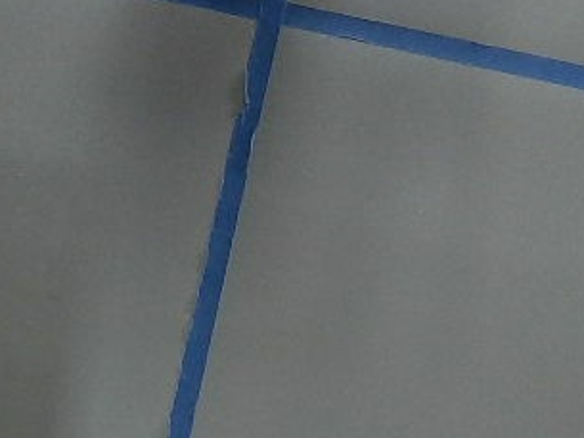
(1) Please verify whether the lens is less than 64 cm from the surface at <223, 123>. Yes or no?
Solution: yes
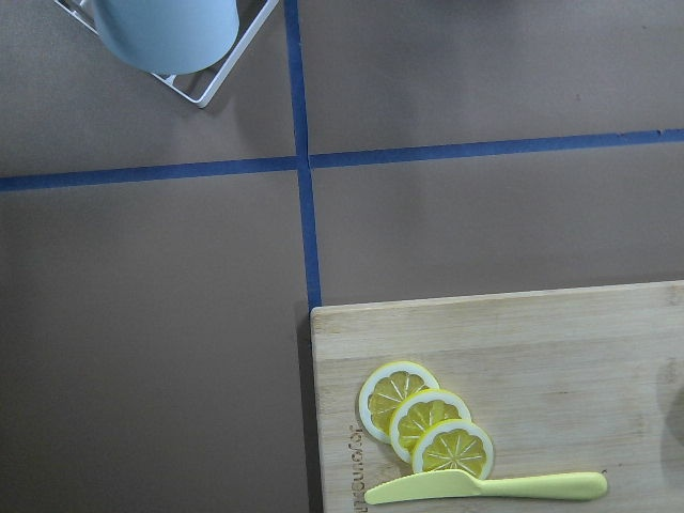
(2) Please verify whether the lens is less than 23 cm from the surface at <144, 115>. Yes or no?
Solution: no
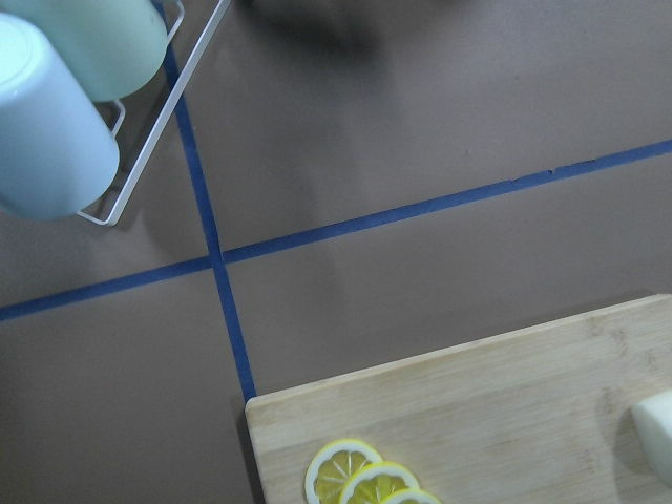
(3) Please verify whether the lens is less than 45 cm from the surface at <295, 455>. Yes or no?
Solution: yes
